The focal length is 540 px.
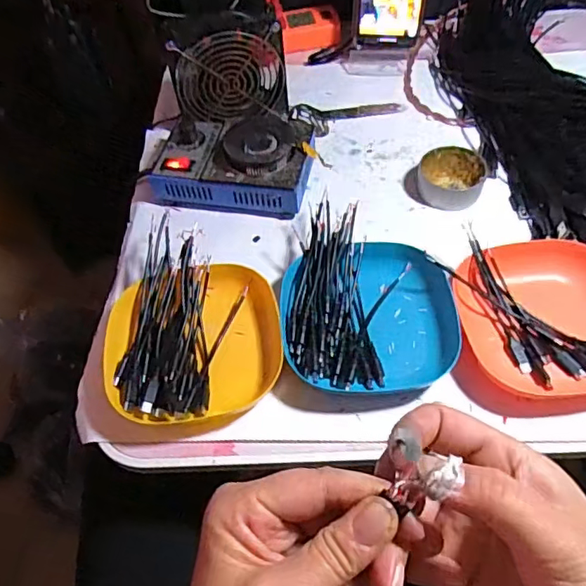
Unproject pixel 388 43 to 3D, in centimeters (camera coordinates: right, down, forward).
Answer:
(11.9, -31.0, 67.4)

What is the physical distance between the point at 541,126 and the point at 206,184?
12.87 inches

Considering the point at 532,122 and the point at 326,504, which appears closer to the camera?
the point at 326,504

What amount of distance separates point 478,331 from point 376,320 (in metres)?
0.083

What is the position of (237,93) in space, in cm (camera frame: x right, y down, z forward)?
(-5.9, -21.5, 58.3)

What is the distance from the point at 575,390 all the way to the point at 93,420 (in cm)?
37.1

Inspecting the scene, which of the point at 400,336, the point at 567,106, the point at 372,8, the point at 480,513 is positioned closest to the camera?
the point at 480,513

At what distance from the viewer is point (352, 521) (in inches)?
8.44

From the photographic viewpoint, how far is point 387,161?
1.881ft

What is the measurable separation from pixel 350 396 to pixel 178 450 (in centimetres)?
13.6

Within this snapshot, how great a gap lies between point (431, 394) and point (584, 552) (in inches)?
8.50

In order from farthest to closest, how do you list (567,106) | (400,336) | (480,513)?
(567,106) > (400,336) > (480,513)

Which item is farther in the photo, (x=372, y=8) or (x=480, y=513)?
(x=372, y=8)

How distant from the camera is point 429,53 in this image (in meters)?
0.676

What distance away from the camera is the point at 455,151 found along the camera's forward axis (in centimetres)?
54.0

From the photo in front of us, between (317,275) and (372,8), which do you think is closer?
(317,275)

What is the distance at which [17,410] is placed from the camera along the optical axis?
0.925 m

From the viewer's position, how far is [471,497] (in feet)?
0.666

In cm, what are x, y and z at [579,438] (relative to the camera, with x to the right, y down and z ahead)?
(21.0, 10.6, 39.6)

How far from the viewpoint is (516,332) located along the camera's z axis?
43.7 cm

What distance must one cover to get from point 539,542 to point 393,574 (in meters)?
0.056

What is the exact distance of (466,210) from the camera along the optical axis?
1.715 feet

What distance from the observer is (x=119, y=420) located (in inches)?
16.31
